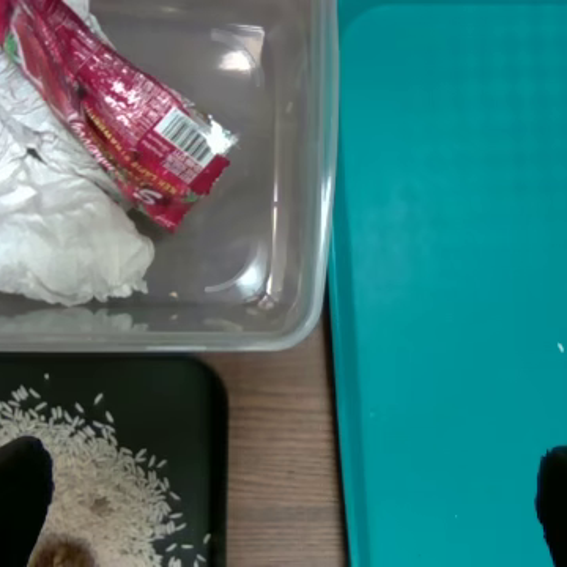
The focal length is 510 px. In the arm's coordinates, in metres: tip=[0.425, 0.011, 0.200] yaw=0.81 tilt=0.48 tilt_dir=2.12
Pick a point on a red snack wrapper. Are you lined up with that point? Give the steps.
Red snack wrapper: pixel (159, 147)
Where the gripper would land: (246, 346)
Offset right in the image: about -0.047 m
Offset up in the image: about 0.106 m
Image right, in the arm's axes = (cos(yaw), sin(yaw)) = (cos(0.81), sin(0.81)) = (0.689, 0.724)
Image up, in the arm's axes = (-sin(yaw), cos(yaw)) = (-0.724, 0.689)
Move = offset right * image right + offset up * image up = -0.047 * (0.689, 0.724) + 0.106 * (-0.724, 0.689) = (-0.109, 0.039) m
New position = tip + move = (0.425, 0.011) + (-0.109, 0.039) = (0.316, 0.050) m
Distance to move = sqrt((-0.109)^2 + 0.039^2) = 0.116 m
Lined up (within 0.02 m)? 0.116 >= 0.02, so no
